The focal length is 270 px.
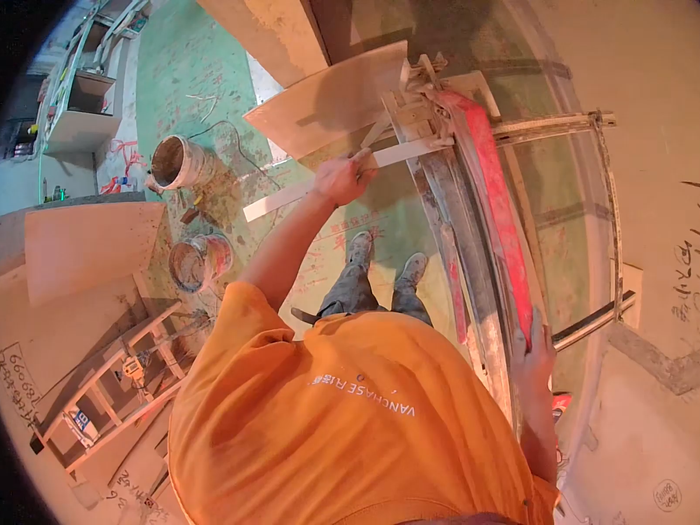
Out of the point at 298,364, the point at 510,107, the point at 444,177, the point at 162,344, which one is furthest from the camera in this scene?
the point at 162,344

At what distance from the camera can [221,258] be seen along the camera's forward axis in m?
1.405

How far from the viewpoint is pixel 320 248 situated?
1.479m

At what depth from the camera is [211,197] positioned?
1479 millimetres

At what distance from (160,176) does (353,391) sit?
5.255 ft

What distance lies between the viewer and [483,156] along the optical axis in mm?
348

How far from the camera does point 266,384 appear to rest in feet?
0.752

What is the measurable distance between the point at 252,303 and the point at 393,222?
1192mm

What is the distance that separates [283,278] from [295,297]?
1.170m

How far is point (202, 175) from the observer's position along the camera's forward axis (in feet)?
4.405

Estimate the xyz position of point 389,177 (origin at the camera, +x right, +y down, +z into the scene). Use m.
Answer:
(0.202, -0.451, 1.366)

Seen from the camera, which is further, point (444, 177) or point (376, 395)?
point (444, 177)

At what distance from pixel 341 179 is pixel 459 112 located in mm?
256

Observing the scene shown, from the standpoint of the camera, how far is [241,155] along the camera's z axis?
142.3cm

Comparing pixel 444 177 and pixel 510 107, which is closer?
pixel 444 177

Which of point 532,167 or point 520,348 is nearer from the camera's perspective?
point 520,348

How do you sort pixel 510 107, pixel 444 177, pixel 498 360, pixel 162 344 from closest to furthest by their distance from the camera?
pixel 444 177 < pixel 498 360 < pixel 510 107 < pixel 162 344

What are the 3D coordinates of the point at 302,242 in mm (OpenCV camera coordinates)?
(-84, -34, 465)

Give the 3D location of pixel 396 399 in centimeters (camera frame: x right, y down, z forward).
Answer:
(4.4, 13.9, 24.6)

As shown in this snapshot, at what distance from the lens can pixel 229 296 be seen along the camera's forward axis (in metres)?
0.350

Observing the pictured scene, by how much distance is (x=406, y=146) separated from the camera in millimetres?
548

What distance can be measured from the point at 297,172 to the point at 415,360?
130.6cm

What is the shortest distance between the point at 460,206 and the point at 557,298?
4.741 ft
